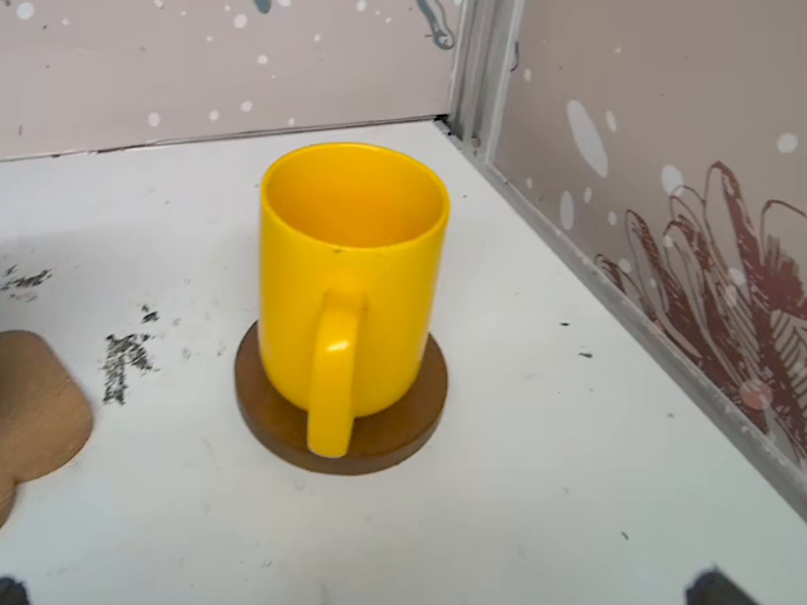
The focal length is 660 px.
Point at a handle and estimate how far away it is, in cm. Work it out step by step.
Position in the image: (332, 356)
Edge pixels: (326, 457), (341, 296)
Size in pixels = sqrt((341 - 326)^2 + (457 - 296)^2) = 162 px
Actual size: about 5.9 cm
Distance = focal length * actual size / size in pixels = 660 * 5.9 / 162 = 24.0 cm
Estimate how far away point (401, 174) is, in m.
0.305
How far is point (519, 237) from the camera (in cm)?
46.3
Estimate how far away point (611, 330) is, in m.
0.391
